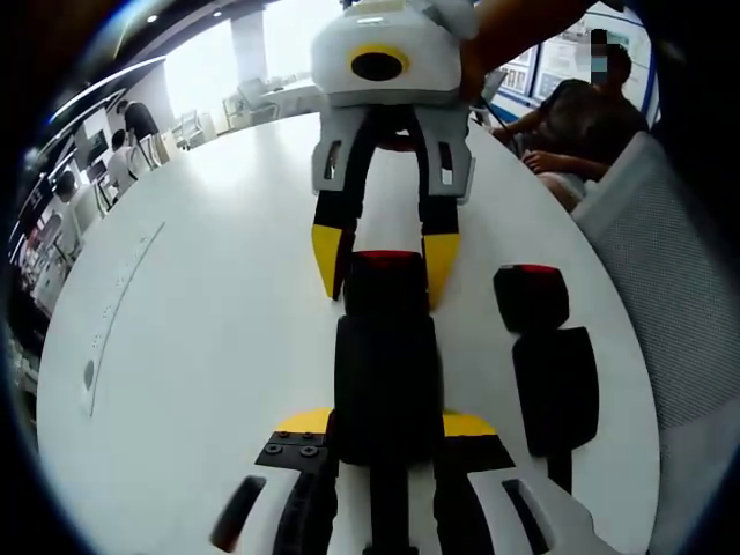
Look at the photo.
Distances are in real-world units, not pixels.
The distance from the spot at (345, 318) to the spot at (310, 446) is 0.072 m.
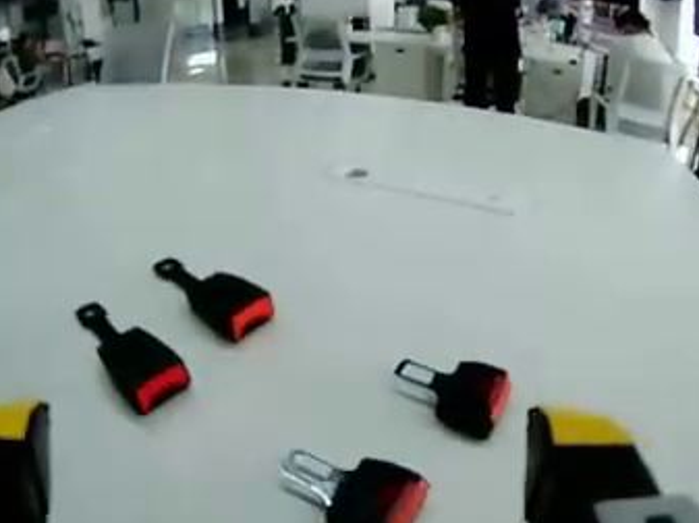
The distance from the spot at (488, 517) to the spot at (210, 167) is 0.662 m.
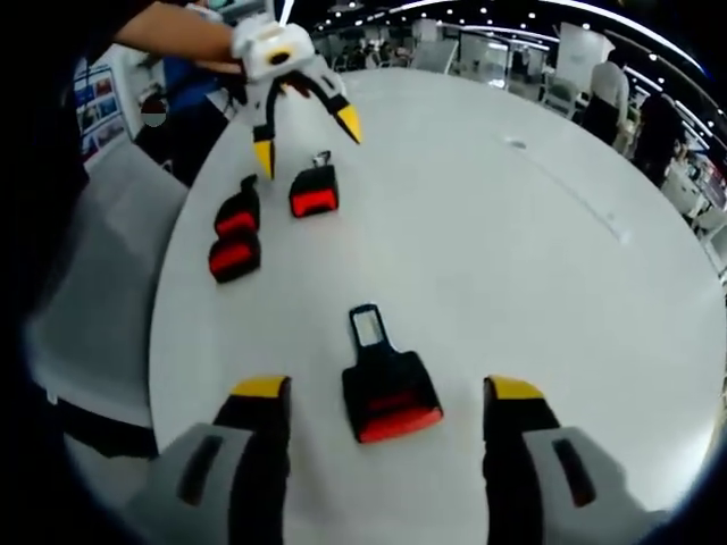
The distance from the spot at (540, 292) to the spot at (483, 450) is 0.137 m.
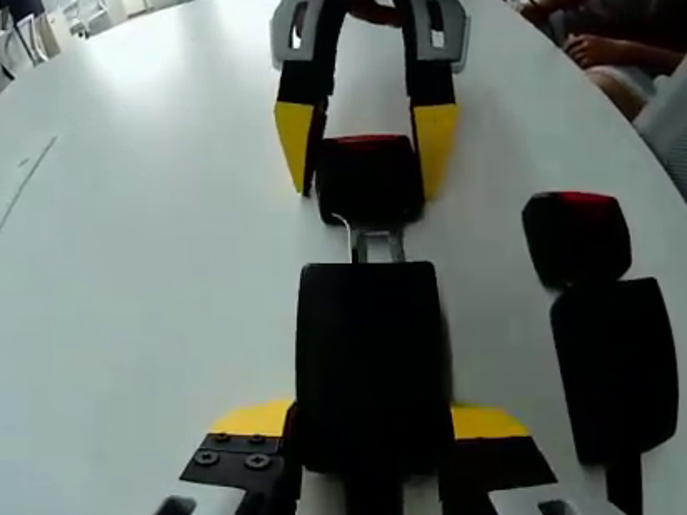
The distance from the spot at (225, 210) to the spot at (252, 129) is 0.075 m.
